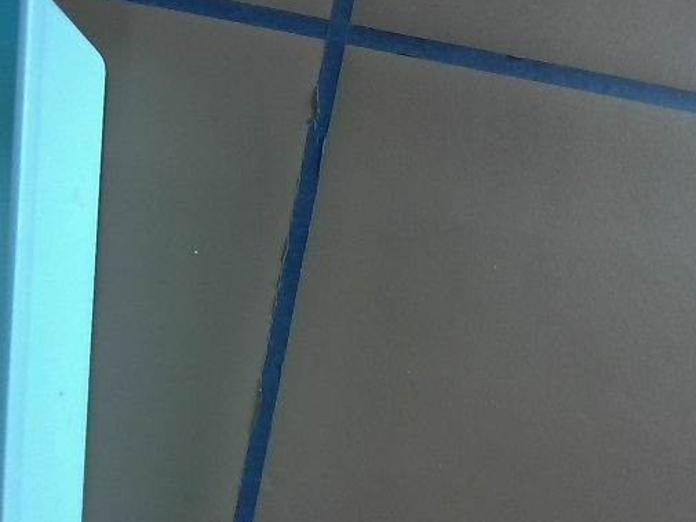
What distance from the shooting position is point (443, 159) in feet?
1.055

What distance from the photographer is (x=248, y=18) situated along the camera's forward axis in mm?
312

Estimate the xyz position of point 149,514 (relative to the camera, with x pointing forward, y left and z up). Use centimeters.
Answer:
(32.9, 10.1, -12.9)

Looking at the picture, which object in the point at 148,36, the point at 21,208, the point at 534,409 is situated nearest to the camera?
the point at 21,208

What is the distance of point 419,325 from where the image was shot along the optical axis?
328 millimetres

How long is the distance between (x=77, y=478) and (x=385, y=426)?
0.507 feet

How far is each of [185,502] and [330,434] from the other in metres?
0.082

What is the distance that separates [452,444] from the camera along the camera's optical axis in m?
0.333

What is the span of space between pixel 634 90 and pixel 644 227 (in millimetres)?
70

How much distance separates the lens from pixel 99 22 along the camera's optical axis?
0.309 meters

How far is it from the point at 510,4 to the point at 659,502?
10.53 inches

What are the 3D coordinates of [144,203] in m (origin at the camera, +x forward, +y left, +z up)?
(0.317, 0.102, 0.029)

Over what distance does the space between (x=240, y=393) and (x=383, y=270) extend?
9.6cm

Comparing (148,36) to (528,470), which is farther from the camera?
(528,470)

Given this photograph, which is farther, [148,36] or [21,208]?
[148,36]

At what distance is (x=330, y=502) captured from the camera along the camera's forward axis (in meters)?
0.333

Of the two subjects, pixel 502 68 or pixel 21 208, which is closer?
pixel 21 208

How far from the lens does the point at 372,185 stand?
321 millimetres

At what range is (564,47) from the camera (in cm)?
31.9

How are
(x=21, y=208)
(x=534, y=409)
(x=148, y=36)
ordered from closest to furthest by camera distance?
(x=21, y=208) < (x=148, y=36) < (x=534, y=409)

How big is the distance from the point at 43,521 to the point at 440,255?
0.214 metres

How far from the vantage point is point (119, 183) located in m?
0.315

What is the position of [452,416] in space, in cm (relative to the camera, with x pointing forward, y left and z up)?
(33.2, -5.4, -8.0)
